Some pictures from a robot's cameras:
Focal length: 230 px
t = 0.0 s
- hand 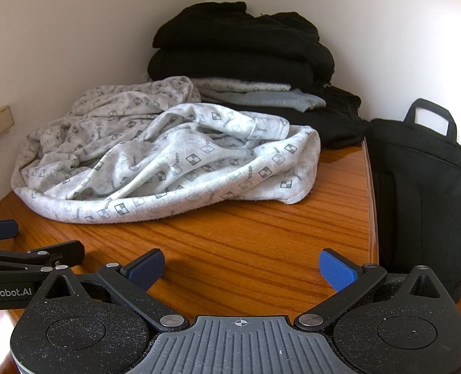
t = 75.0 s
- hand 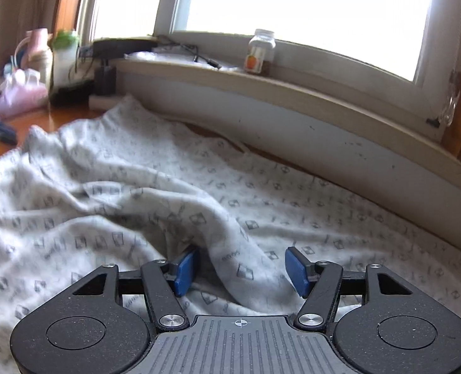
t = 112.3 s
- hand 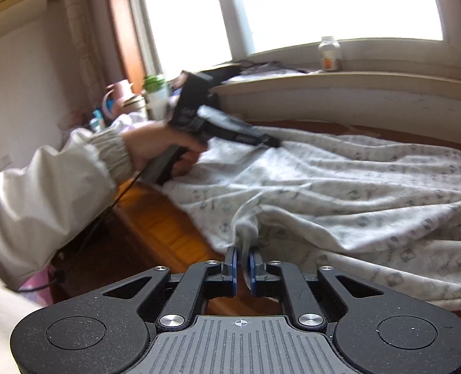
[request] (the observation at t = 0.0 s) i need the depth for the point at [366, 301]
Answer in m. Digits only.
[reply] 0.065
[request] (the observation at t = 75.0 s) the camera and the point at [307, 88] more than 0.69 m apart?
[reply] No
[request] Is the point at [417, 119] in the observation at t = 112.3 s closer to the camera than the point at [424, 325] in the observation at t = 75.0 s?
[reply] No
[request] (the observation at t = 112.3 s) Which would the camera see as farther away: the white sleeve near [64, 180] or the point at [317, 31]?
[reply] point at [317, 31]
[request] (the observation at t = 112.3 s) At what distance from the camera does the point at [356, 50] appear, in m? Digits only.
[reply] 0.420
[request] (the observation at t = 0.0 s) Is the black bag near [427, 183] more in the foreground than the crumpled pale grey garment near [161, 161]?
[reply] No
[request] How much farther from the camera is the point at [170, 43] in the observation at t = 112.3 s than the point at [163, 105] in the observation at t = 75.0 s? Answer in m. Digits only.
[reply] 0.509
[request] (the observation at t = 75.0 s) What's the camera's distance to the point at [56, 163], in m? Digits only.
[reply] 0.249
